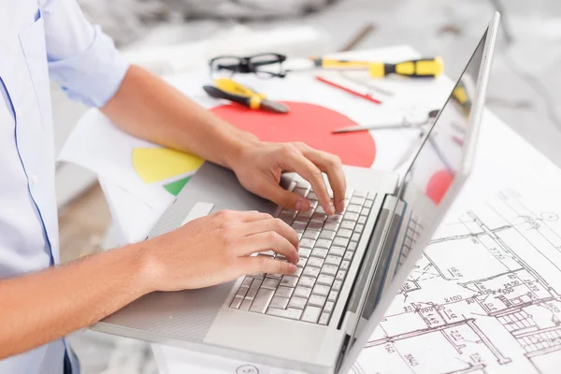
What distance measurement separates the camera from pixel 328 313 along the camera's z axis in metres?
0.59

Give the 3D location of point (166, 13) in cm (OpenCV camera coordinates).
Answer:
(-42, -64, 210)

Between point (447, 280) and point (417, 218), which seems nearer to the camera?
point (417, 218)

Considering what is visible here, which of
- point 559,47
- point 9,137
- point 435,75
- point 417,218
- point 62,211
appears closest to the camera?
point 417,218

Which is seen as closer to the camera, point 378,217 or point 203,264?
point 203,264

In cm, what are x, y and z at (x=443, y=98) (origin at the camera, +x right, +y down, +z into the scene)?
(30, -16, 107)

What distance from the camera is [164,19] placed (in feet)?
6.92

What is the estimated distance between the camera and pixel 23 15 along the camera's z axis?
28.9 inches

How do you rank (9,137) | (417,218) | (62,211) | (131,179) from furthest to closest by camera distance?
(62,211)
(131,179)
(9,137)
(417,218)

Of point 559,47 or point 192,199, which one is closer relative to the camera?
point 192,199

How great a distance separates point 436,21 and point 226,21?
0.96 meters

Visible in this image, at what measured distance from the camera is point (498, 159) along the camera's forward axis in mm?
908

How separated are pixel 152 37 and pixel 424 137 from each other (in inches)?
55.2

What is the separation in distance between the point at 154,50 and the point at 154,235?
85 centimetres

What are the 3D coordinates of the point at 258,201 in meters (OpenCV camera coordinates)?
(-0.03, 0.02, 0.80)

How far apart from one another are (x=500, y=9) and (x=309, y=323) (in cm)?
241

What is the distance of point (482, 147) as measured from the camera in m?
0.94

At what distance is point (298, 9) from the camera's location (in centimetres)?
234

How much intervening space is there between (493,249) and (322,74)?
0.57 meters

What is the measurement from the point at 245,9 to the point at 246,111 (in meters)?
1.32

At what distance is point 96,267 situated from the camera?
605 mm

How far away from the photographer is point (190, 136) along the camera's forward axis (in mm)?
898

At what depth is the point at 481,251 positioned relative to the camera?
28.9 inches
